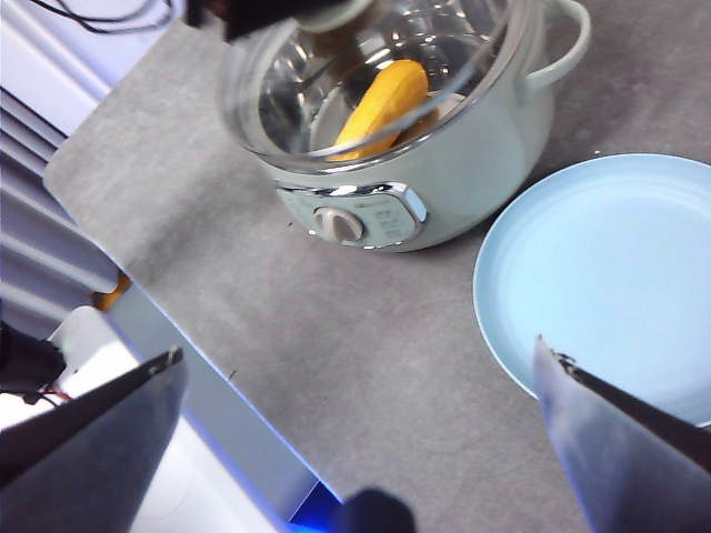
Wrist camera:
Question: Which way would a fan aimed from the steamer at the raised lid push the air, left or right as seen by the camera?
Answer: left

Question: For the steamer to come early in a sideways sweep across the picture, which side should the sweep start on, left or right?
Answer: right

